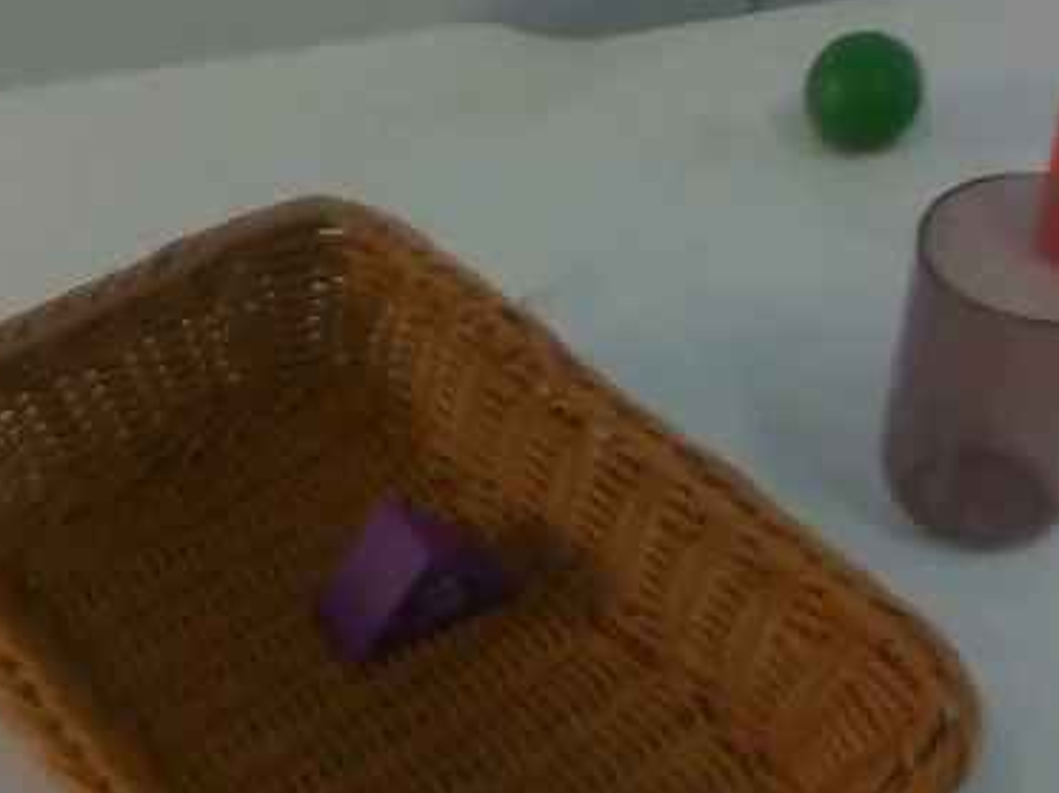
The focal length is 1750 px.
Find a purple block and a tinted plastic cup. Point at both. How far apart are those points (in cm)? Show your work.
Purple block: pixel (415, 571), depth ≈ 51.6 cm
Tinted plastic cup: pixel (1023, 349), depth ≈ 49.6 cm
Offset in the image plane ≈ 18.2 cm
Depth offset = 51.6 - 49.6 = 2.0 cm
Total distance = √(offset in the image plane² + depth offset²) = √(18.2² + 2.0²) = 18.3 cm
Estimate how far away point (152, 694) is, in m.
0.524
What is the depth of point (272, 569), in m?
0.558
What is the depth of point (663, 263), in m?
0.664
